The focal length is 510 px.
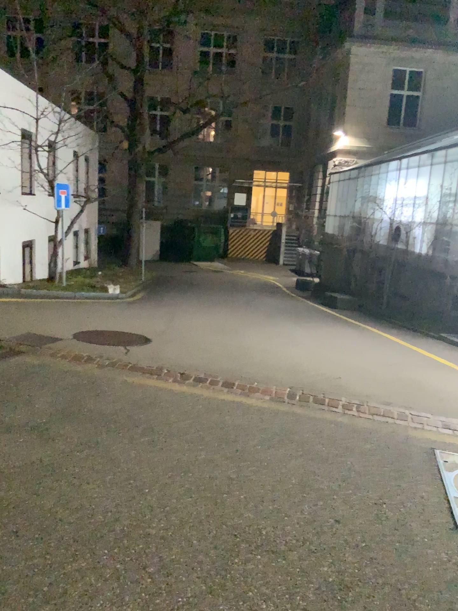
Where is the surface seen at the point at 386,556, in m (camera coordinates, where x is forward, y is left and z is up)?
(2.64, -0.82, -1.34)

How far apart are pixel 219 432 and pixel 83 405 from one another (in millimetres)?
1141

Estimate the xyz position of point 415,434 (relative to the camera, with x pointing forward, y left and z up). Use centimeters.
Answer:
(427, -157, -114)

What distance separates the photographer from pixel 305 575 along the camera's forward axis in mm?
2443

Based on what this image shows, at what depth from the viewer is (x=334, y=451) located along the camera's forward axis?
3.82 metres

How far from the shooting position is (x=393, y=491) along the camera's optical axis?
3.30 m

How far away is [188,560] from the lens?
97.0 inches

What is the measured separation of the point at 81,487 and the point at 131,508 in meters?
0.36

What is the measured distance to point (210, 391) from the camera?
480 centimetres

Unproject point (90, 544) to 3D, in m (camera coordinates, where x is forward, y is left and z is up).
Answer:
(2.50, 0.68, -1.21)

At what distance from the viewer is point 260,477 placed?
10.9 feet

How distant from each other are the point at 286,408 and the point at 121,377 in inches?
63.1

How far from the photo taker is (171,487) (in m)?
3.10

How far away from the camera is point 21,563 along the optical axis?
7.63ft

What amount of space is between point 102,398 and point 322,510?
2.15 meters

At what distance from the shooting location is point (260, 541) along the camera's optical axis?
8.73ft
